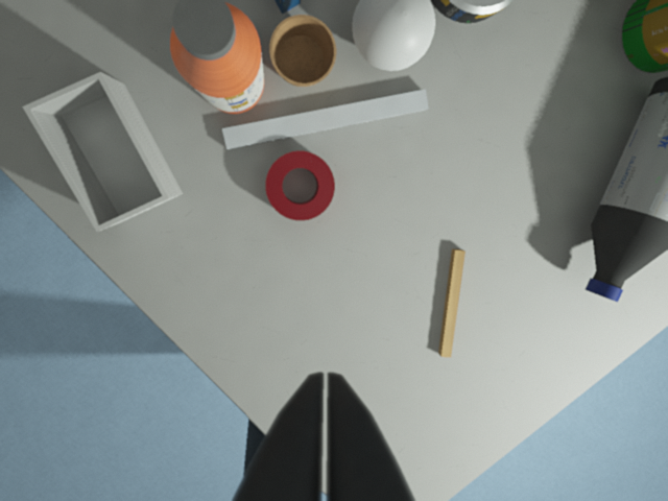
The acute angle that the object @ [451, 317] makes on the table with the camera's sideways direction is 85 degrees.
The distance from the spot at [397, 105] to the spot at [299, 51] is 9.7 cm.
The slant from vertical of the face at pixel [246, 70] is 23 degrees.
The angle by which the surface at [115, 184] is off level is 0 degrees.
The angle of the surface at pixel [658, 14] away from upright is 0 degrees.
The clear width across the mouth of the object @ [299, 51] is 4.9 cm.
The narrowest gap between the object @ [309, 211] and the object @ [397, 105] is 1.3 cm.
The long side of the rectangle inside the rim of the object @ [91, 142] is 9.3 cm.
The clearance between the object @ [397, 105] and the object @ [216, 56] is 1.1 cm.
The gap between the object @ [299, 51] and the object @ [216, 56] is 0.8 cm.
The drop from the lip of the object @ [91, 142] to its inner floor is 5.0 cm.
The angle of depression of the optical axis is 76 degrees.
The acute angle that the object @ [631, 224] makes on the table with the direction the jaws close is 71 degrees.
